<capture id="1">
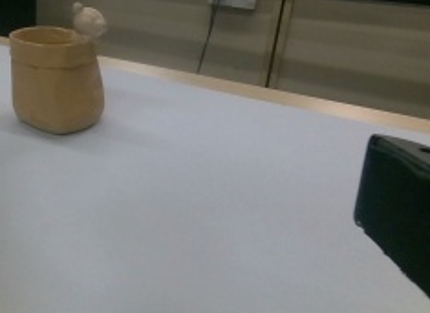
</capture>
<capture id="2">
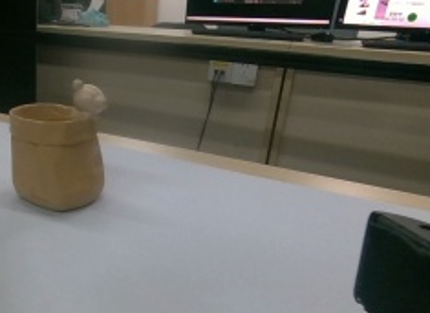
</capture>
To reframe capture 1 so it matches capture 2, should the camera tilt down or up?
up
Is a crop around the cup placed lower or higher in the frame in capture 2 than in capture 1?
lower
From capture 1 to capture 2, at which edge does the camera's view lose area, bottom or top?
bottom
